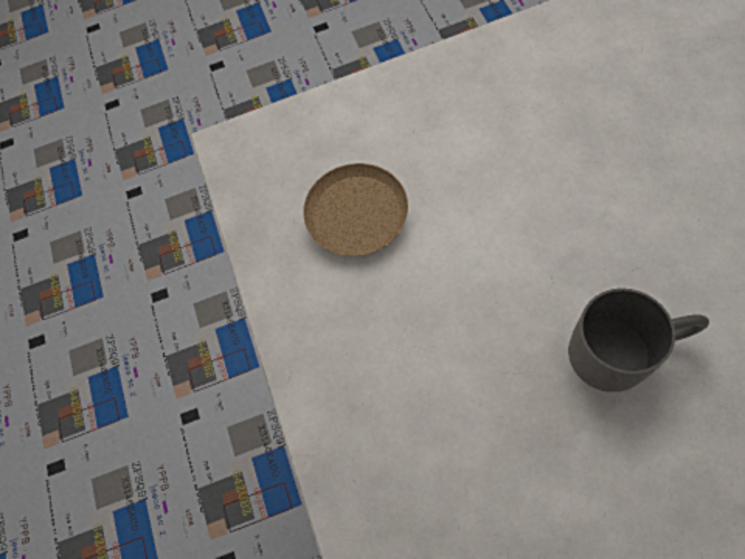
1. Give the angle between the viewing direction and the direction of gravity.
Approx. 24°.
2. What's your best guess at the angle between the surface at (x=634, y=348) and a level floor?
Approx. 0°.
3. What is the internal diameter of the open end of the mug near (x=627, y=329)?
Approx. 7.2 cm.
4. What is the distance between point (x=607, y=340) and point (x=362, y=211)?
Approx. 27.8 cm.
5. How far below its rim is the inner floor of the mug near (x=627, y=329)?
Approx. 6.6 cm.
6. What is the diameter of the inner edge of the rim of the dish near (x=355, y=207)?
Approx. 10.9 cm.
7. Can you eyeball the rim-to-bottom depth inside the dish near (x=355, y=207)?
Approx. 1.3 cm.
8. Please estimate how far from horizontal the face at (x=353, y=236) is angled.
Approx. 0°.
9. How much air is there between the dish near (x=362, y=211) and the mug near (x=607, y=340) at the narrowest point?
Approx. 19.5 cm.
